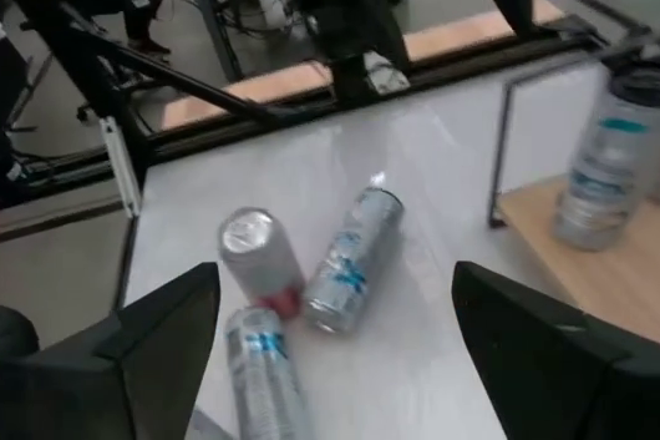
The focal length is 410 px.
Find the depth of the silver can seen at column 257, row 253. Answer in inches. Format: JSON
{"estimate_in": 14.1}
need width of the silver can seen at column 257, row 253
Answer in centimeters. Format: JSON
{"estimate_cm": 5.8}
